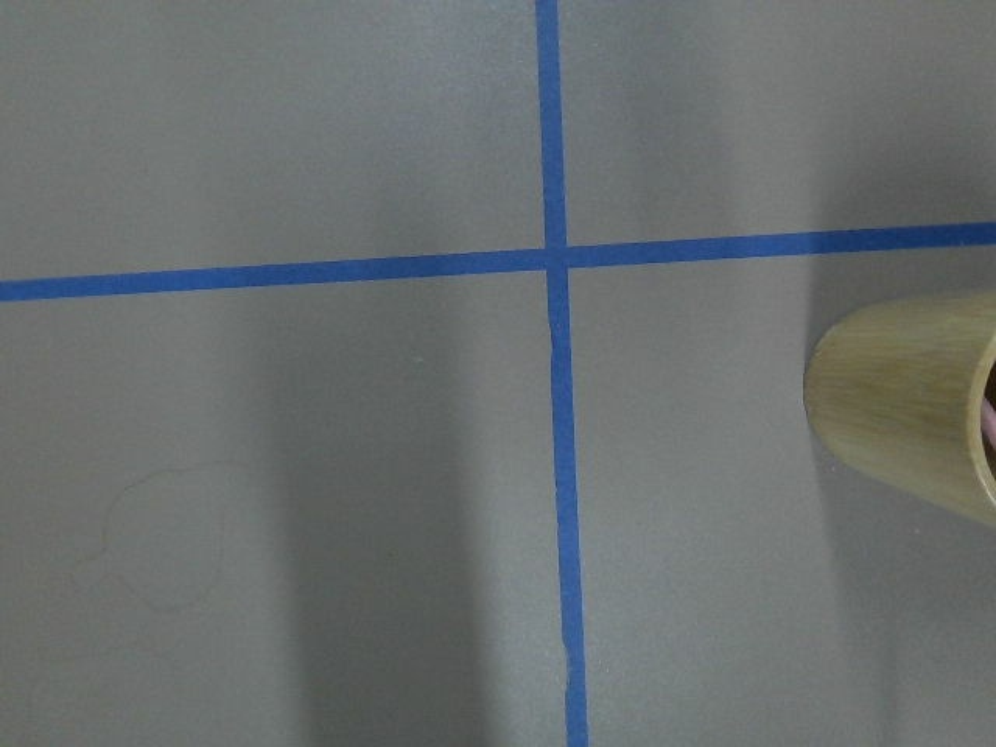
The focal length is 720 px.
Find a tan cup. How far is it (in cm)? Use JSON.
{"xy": [897, 377], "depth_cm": 24.4}
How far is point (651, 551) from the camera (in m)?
0.34
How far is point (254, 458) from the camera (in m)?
0.35
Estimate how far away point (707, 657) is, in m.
0.34
